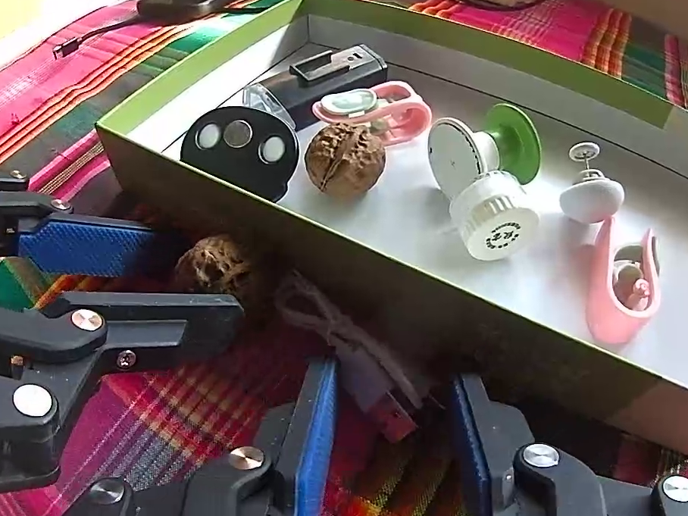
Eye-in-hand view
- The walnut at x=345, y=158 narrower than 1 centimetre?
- no
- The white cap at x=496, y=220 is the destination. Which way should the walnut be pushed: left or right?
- right
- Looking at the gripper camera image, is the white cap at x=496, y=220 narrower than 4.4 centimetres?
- yes
